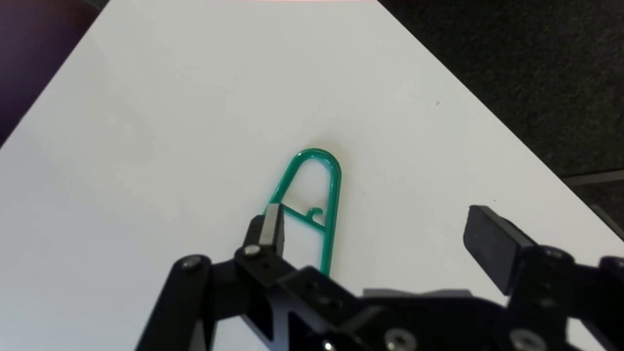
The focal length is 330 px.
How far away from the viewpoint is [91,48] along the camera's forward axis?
0.997ft

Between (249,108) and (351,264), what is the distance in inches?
6.64

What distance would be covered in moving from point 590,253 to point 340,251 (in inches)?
8.13

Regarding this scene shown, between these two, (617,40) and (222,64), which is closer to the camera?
(222,64)

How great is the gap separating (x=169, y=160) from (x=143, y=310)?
0.157 meters

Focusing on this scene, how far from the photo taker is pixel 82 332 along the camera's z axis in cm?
34.8

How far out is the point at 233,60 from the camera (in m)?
0.292

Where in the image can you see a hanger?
(333, 209)

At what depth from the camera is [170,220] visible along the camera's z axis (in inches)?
12.57

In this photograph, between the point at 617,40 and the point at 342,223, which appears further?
the point at 617,40

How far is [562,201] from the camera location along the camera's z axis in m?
0.275

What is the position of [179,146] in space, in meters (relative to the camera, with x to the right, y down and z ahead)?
(-0.118, -0.027, 0.308)

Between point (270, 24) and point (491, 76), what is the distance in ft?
2.919

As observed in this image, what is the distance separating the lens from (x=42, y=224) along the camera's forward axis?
33.4 centimetres

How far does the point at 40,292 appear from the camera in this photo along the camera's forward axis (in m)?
0.346

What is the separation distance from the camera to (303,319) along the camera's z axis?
0.085m

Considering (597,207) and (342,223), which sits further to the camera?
(597,207)

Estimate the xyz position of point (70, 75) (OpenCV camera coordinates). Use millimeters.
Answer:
(-219, -92, 309)
